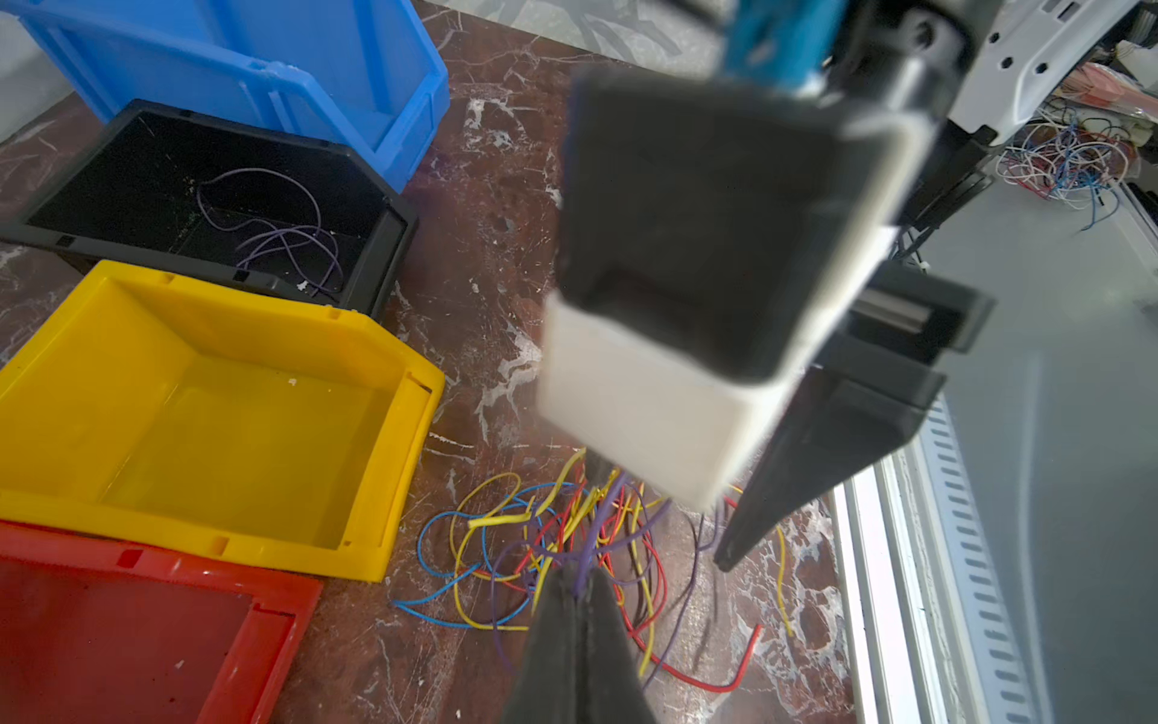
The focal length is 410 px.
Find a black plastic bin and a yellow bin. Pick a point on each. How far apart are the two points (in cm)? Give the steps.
Black plastic bin: pixel (118, 209), depth ≈ 26.4 cm
Yellow bin: pixel (215, 420), depth ≈ 26.2 cm
Difference in the image plane ≈ 14.5 cm
Depth difference = 26.4 - 26.2 = 0.2 cm
Total distance = √(difference in the image plane² + depth difference²) = √(14.5² + 0.2²) = 14.5 cm
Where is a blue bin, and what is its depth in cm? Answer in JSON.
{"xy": [335, 71], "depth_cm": 39.8}
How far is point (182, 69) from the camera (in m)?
0.27
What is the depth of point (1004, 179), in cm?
57.5
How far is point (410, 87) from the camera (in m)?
0.39
